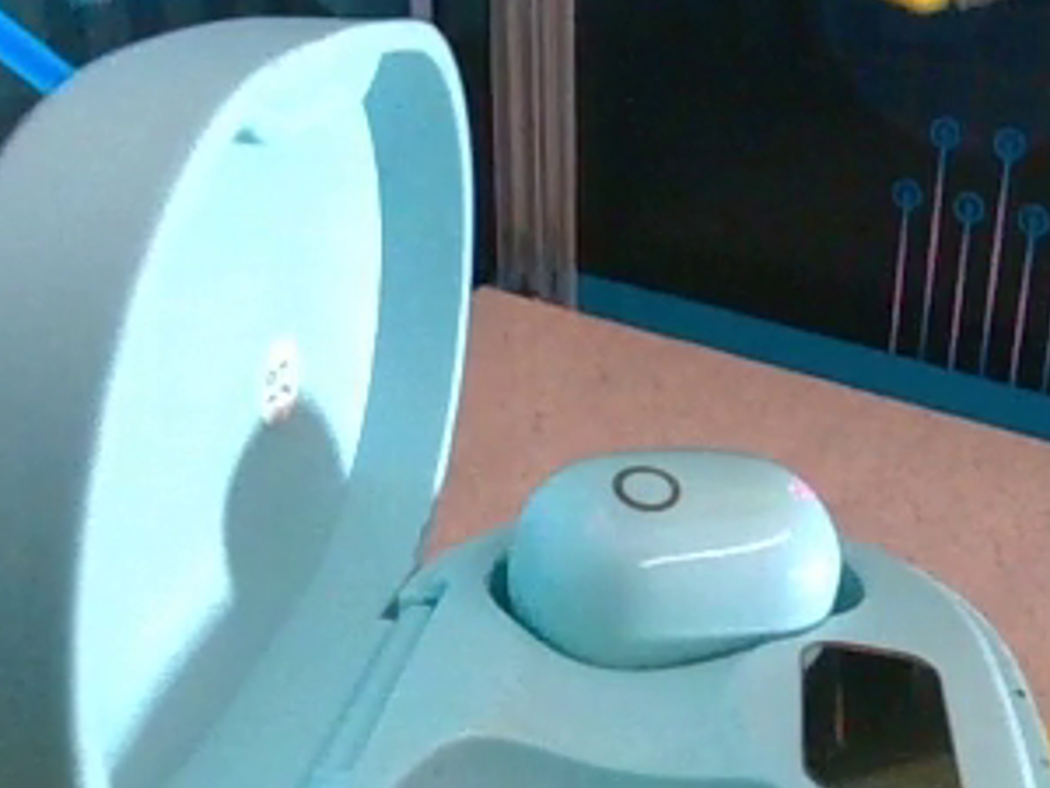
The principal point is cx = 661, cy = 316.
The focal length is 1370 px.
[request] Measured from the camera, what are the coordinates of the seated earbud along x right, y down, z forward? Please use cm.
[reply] (0.1, 1.4, 8.1)
